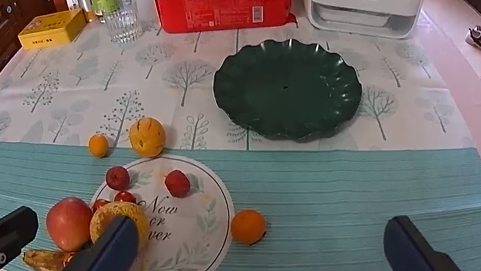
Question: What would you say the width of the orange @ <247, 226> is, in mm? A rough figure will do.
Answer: About 41mm, judging by the image.

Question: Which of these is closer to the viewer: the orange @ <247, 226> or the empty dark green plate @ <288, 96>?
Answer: It looks like the orange is nearer.

